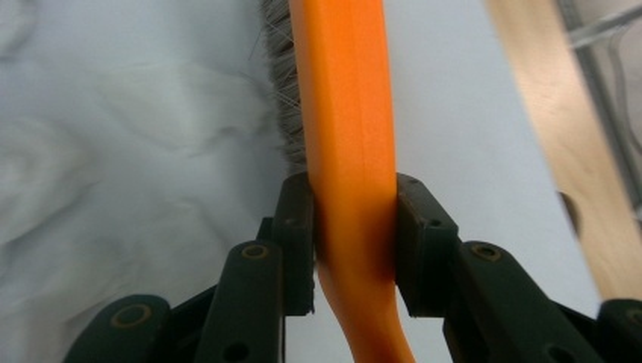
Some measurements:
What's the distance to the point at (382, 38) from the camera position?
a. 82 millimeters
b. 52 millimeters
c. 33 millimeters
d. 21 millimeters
a
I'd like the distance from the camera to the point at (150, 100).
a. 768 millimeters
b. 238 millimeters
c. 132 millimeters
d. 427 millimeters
c
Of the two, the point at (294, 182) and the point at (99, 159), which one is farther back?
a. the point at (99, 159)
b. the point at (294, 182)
a
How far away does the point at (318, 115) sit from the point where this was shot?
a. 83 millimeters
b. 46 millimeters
a
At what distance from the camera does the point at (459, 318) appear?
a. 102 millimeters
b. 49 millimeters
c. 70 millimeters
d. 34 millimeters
c
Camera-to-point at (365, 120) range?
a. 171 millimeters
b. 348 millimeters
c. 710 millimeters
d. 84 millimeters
d
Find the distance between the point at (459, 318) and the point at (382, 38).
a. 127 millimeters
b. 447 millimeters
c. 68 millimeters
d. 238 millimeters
c
